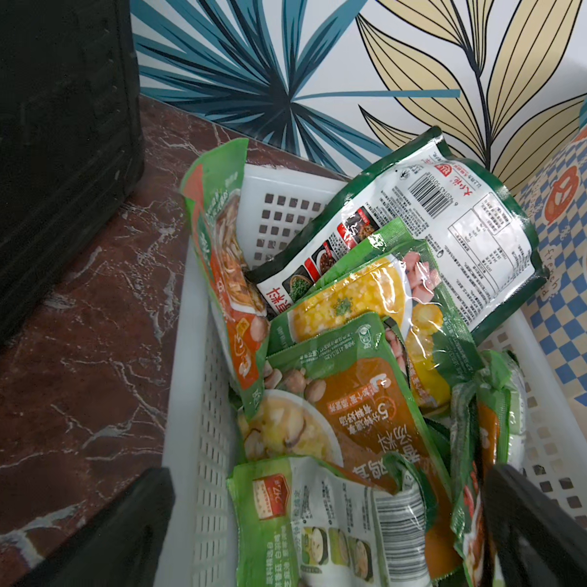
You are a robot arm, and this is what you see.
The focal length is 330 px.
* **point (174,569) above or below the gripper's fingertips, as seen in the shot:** Below.
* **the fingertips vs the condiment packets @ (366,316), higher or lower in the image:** Lower.
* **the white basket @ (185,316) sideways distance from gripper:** 7.6 cm left.
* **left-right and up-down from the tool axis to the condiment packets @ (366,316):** 2.8 cm right, 3.5 cm down.
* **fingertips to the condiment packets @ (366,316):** 15.1 cm.
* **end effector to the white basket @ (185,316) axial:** 9.0 cm.
